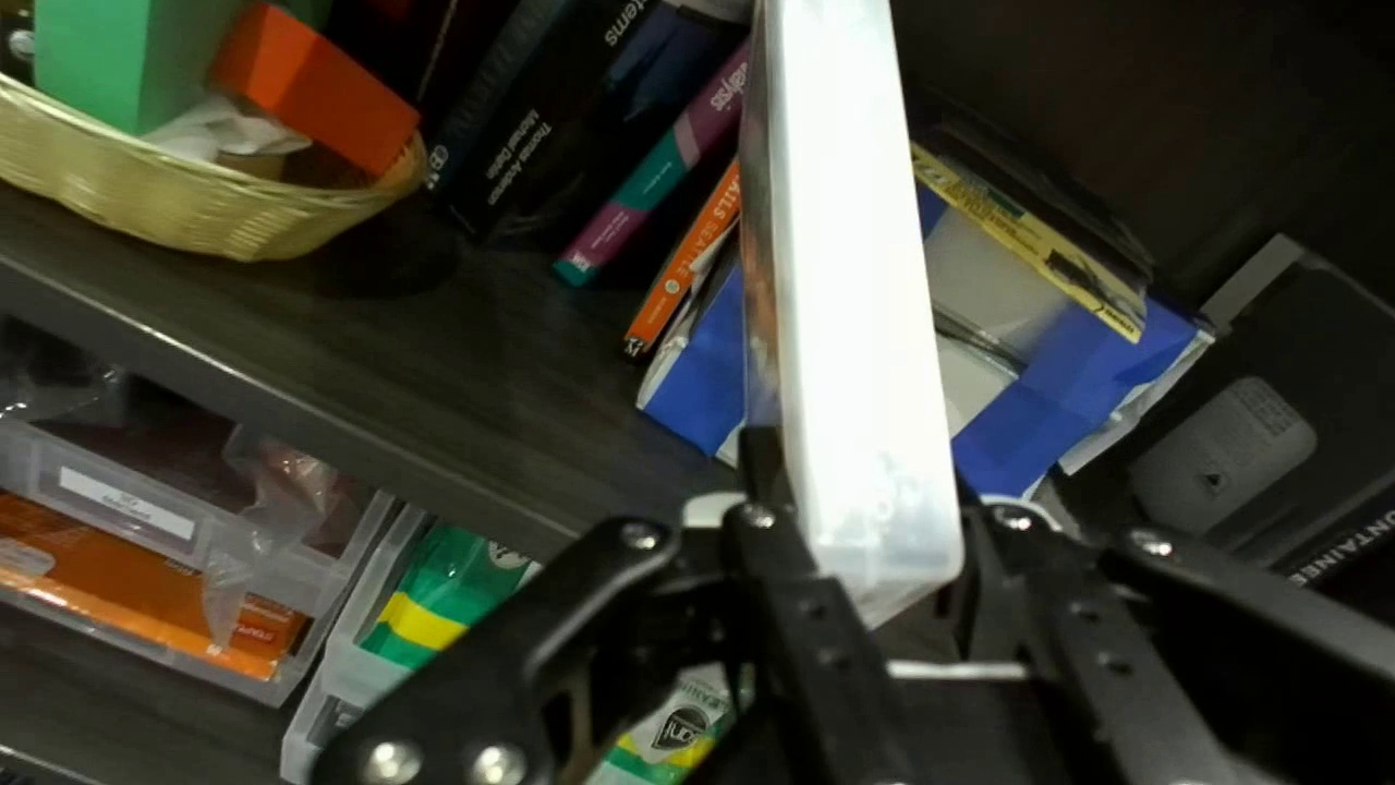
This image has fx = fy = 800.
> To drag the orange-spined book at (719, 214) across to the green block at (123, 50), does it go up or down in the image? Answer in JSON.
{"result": "up"}
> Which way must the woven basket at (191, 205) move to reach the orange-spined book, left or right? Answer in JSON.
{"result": "right"}
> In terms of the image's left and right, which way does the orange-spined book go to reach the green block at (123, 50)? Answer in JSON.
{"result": "left"}
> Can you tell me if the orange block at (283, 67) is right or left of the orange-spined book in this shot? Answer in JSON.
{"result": "left"}
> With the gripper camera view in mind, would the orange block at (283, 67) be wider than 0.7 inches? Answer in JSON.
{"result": true}
